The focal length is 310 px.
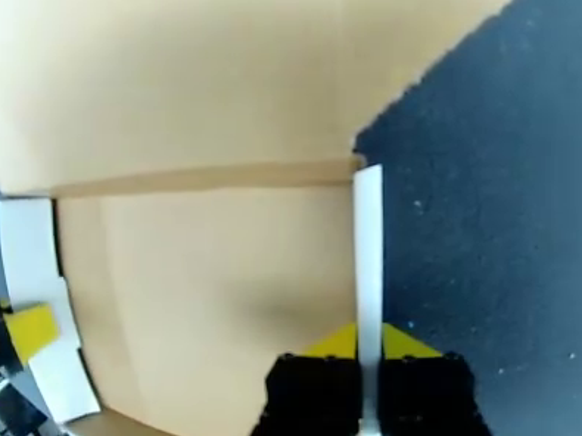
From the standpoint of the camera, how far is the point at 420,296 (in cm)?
10.5

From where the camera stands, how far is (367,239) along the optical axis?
74 millimetres

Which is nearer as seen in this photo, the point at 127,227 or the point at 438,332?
the point at 438,332

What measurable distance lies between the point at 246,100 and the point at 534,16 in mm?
131

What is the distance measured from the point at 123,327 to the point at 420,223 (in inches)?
5.77

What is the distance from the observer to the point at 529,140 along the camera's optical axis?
0.294 ft

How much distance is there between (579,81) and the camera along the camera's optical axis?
80mm

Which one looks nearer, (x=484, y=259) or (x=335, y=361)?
(x=335, y=361)

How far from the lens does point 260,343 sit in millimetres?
113

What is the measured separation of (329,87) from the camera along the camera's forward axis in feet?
0.339

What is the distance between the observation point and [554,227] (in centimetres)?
8.9

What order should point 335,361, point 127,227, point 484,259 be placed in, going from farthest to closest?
point 127,227
point 484,259
point 335,361

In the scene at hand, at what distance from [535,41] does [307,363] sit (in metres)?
0.150

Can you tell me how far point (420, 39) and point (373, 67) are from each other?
2.2 centimetres

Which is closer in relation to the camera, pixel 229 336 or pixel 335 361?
pixel 335 361

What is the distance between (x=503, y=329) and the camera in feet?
0.319

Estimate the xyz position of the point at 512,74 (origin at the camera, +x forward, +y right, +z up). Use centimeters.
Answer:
(8.9, 8.4, 5.8)

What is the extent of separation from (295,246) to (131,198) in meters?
0.076

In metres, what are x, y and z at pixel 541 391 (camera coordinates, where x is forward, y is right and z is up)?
(0.094, 0.112, -0.087)

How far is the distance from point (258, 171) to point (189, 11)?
0.083 metres

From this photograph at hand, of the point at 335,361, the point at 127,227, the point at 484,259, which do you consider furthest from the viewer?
the point at 127,227

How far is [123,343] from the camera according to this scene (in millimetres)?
135

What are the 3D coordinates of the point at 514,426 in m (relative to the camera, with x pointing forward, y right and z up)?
(0.098, 0.103, -0.109)
